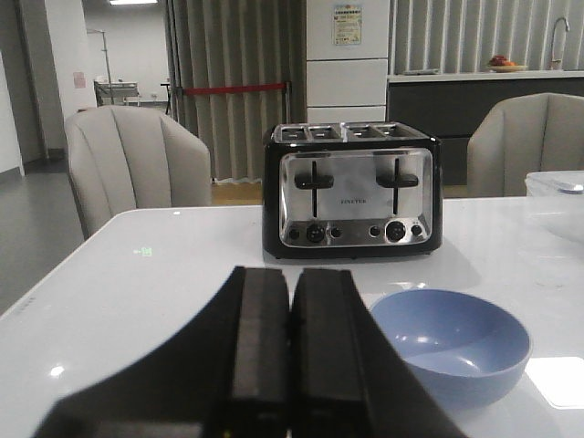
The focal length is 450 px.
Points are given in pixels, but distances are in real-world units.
The spot at pixel 415,178 is how far from the spot at pixel 187,236? Round it.
Answer:
about 39 centimetres
How far from the camera would you say the spot at pixel 525,245 is? Round it.
Answer:
about 69 centimetres
If I'm looking through this camera, how far away is the spot at pixel 113,403? Round it.
Answer:
about 6 centimetres
What's the depth of the spot at pixel 415,178 in this frame? Round it.
Answer:
about 62 centimetres
Let me check the distance from the spot at pixel 113,403 to the spot at pixel 125,263. Round it.
Answer:
about 65 centimetres
Compute the depth of the spot at pixel 296,169 in camera coordinates. Round it.
Answer:
about 61 centimetres
Which is closest to the camera between the spot at pixel 125,263 and the spot at pixel 182,217?
Answer:
the spot at pixel 125,263
